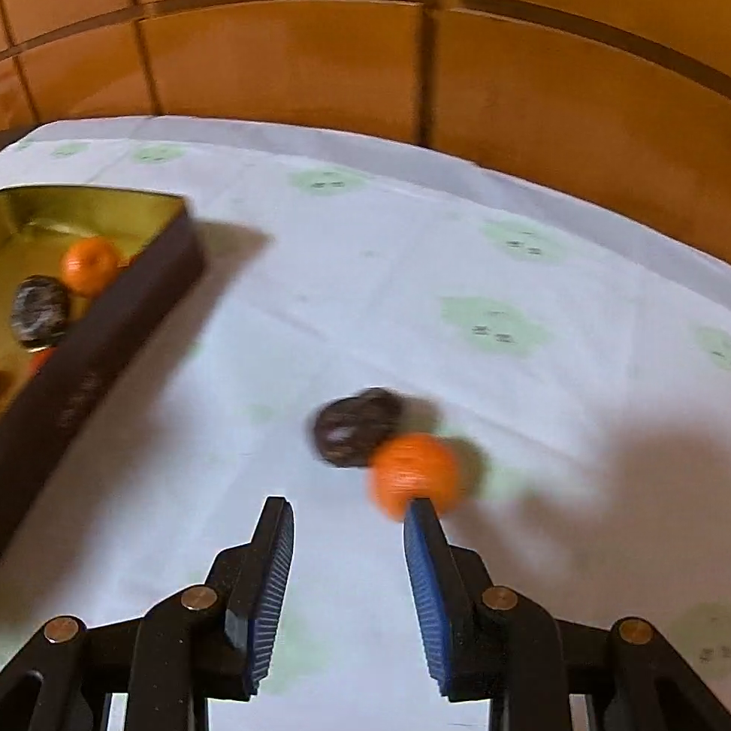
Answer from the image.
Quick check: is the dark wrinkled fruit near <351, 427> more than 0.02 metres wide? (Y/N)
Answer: Y
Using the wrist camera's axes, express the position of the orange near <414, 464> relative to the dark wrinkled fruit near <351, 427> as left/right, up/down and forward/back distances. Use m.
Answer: right by 0.026 metres, then down by 0.015 metres, then back by 0.012 metres
